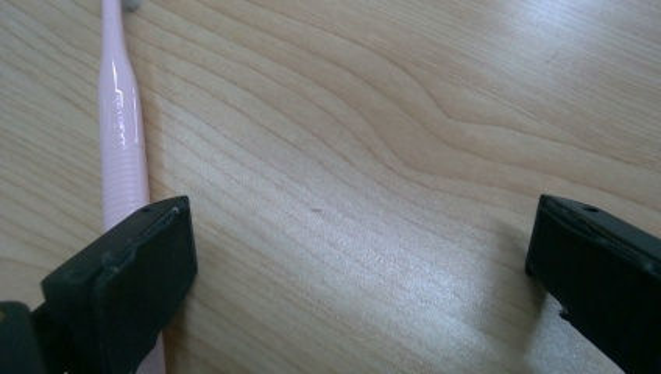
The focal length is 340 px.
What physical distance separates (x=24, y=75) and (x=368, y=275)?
148 millimetres

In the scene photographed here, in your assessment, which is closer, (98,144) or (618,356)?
(618,356)

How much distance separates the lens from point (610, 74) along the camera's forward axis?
0.127 meters

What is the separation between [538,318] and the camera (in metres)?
0.092

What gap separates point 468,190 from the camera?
0.108 m

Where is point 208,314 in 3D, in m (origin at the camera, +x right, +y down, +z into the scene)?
(-0.034, 0.035, 0.094)

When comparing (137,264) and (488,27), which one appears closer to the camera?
(137,264)

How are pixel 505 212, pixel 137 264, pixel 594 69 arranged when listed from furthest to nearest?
1. pixel 594 69
2. pixel 505 212
3. pixel 137 264

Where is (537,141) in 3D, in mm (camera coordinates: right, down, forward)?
(71, -16, 115)

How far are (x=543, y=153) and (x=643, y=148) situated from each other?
1.35 inches

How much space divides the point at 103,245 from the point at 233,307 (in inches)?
1.65

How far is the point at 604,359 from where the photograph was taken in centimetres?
8.8

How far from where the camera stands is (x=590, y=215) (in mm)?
70

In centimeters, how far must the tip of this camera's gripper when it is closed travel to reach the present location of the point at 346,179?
1.0

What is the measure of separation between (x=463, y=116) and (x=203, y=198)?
0.305ft

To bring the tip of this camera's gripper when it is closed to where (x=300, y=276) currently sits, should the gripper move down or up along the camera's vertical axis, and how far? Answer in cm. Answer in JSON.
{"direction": "down", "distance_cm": 1.9}

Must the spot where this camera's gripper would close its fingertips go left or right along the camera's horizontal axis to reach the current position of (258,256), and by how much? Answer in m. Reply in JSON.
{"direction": "left", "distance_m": 0.030}

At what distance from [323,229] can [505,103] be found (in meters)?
0.081

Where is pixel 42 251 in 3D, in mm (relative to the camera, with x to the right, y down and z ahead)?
(-86, 20, 101)

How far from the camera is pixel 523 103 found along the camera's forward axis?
0.122 meters

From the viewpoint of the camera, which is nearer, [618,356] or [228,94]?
[618,356]

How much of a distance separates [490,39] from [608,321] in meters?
0.110

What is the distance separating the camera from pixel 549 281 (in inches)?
3.05

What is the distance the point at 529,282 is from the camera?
9.6 centimetres

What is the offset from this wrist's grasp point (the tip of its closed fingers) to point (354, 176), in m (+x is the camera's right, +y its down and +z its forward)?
(-0.001, -0.010, -0.002)

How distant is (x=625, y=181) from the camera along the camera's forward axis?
0.109 m

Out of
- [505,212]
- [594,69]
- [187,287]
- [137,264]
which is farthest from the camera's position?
[594,69]
